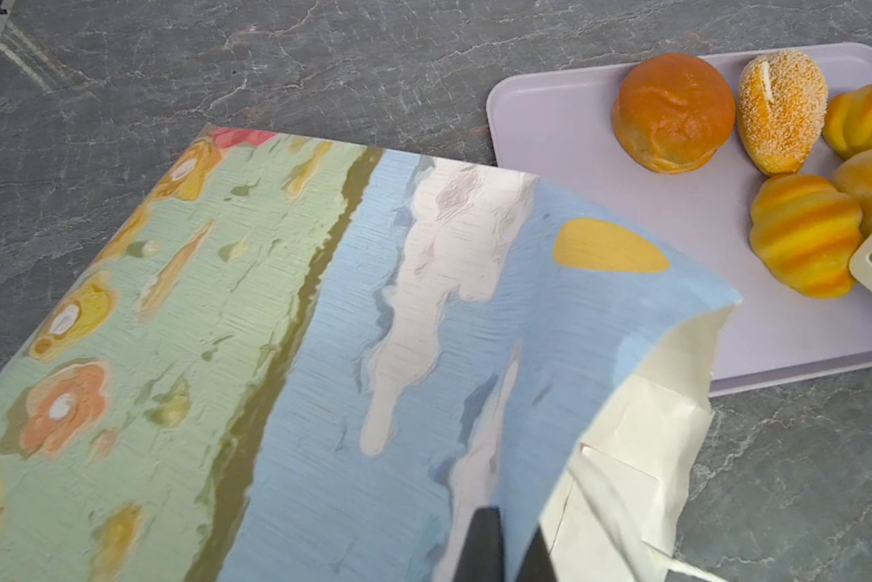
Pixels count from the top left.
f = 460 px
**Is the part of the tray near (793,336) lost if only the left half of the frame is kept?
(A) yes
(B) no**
A

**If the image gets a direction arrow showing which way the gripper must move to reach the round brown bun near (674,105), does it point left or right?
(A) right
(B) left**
A

